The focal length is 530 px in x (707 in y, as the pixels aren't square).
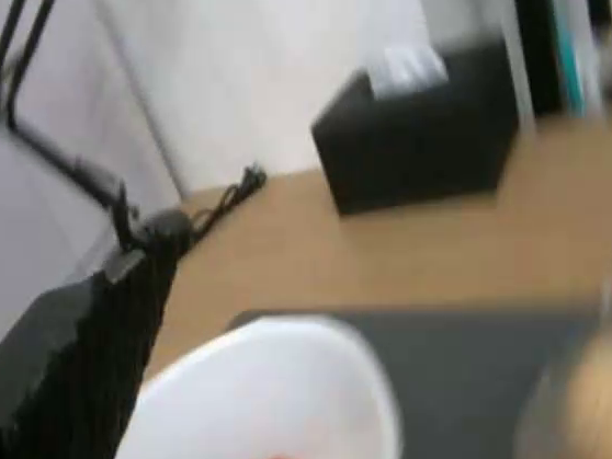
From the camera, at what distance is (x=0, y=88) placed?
30.26 inches

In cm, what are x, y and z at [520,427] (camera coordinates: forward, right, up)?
(31.7, 13.2, -9.2)

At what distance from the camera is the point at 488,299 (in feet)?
1.382

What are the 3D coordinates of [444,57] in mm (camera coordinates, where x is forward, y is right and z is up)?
(575, 152, 141)

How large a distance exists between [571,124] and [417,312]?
0.251 meters

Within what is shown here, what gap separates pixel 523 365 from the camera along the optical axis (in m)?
0.352

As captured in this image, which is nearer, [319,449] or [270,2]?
[319,449]

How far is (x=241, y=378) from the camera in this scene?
0.366 metres

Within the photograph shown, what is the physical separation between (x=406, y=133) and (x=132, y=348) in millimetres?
472

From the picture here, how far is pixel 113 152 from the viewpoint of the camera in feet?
3.285

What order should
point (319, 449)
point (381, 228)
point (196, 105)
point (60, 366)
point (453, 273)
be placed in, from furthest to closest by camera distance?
1. point (196, 105)
2. point (381, 228)
3. point (453, 273)
4. point (319, 449)
5. point (60, 366)

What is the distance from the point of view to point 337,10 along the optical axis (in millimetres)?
679

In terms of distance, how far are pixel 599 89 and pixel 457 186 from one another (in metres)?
0.453

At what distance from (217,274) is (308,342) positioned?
0.385m

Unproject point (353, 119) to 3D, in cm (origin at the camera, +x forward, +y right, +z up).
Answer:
(58.1, 5.3, 8.9)

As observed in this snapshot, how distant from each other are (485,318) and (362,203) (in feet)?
0.801

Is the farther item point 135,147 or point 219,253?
point 135,147

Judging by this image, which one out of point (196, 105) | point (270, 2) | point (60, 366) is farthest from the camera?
point (196, 105)

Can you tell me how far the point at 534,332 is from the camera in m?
0.367

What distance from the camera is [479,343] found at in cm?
38.6

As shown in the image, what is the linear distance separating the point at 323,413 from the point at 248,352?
5.9 centimetres

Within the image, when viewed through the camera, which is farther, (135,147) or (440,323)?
(135,147)

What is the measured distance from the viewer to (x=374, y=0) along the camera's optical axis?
25.48 inches
